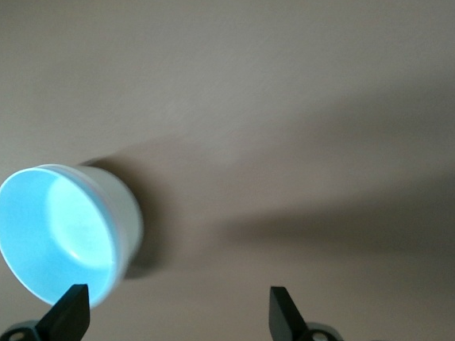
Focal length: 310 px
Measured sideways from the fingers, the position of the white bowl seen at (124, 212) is five centimetres left.
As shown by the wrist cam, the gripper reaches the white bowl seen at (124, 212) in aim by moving up.
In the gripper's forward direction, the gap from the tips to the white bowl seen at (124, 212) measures nine centimetres.
